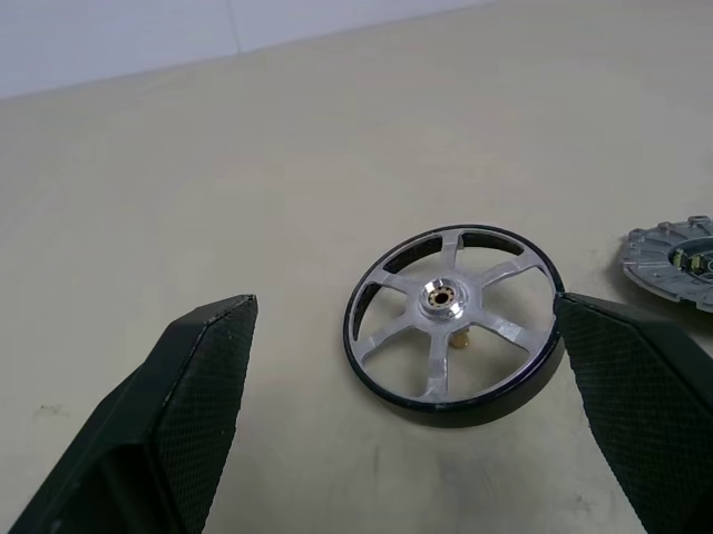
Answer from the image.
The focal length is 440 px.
**Question:** Which of point 173,377 and point 367,487 is at the greater distance from the camera?
(A) point 173,377 (B) point 367,487
**Answer:** (B)

**Question:** How far apart are point 460,466 and point 173,377 in real space, point to point?
(A) 17.8cm (B) 10.9cm
**Answer:** (B)

**Question:** what is distance of point 671,325 to the camera
(A) 3.2cm (B) 7.1cm (C) 4.8cm
**Answer:** (B)

**Question:** Looking at this photo, what's the depth of point 460,466?
(A) 9.0cm (B) 14.1cm
**Answer:** (B)

